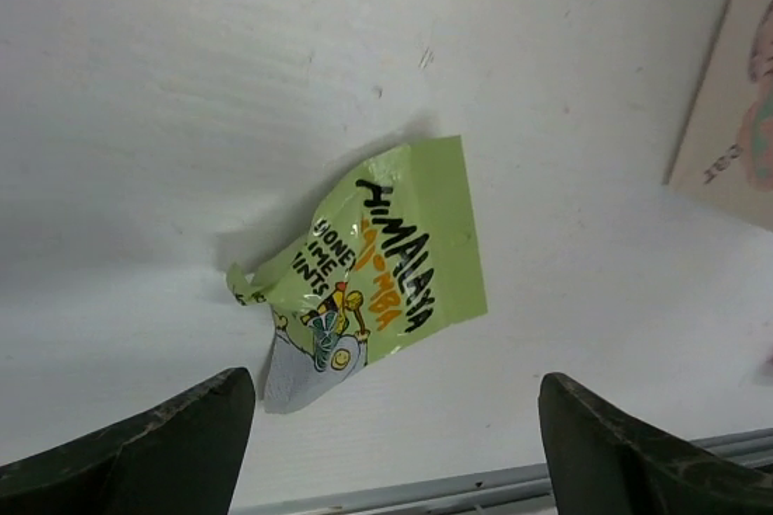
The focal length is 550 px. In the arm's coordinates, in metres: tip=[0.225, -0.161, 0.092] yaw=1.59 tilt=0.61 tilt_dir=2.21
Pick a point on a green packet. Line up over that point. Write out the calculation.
Green packet: pixel (368, 274)
Going straight down, the gripper lands at: (323, 300)
Error right in the picture ≈ 0.022 m
Error up in the picture ≈ 0.001 m
Picture right, in the arm's axes = (cos(yaw), sin(yaw)) = (cos(1.59), sin(1.59)) = (-0.019, 1.000)
Picture up, in the arm's axes = (-sin(yaw), cos(yaw)) = (-1.000, -0.019)
Move = error right · picture right + error up · picture up = 0.022 · (-0.019, 1.000) + 0.001 · (-1.000, -0.019) = (-0.001, 0.022) m
Goal = tip + move = (0.225, -0.161) + (-0.001, 0.022) = (0.224, -0.139) m
Distance to move = √((-0.001)² + 0.022²) = 0.022 m
Already lined up (within 0.02 m)? 0.022 ≥ 0.02, so no
